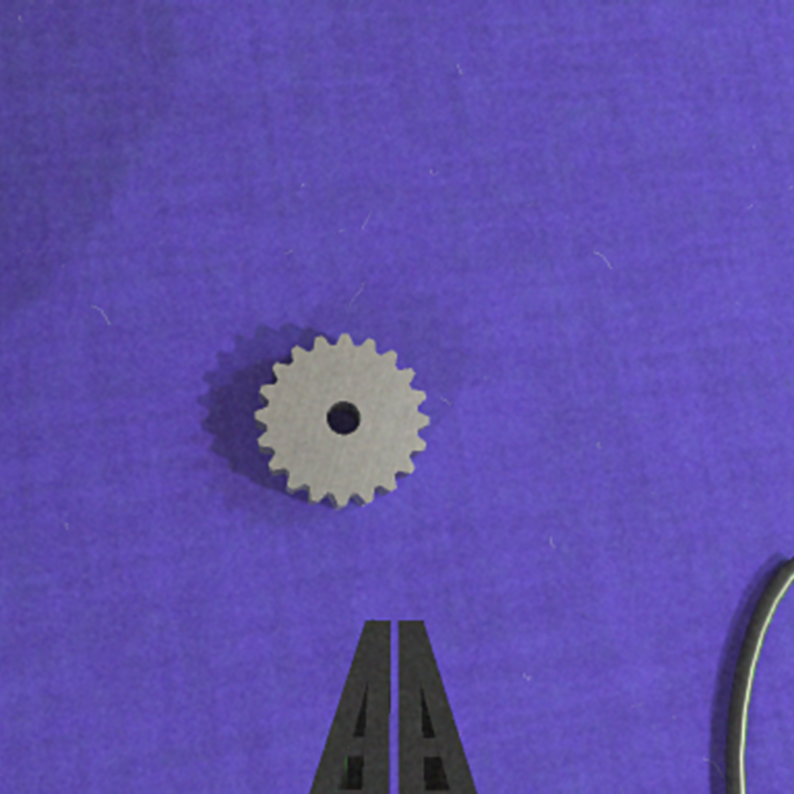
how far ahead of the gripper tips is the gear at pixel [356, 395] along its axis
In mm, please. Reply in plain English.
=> Depth-wise, along the approach, the gear at pixel [356, 395] lies in front of the fingers by 113 mm.
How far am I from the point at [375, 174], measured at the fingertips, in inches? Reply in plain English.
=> Measured from the fingertips, the point at [375, 174] is 7.0 in away.
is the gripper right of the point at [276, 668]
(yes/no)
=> yes
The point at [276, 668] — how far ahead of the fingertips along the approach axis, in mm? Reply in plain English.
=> Along where the gripper points, the separation between its tips and the point at [276, 668] is 82 mm.
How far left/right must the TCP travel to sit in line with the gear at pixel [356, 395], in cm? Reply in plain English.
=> The left-right offset of the gear at pixel [356, 395] with respect to the end effector is 1.1 cm to the left.
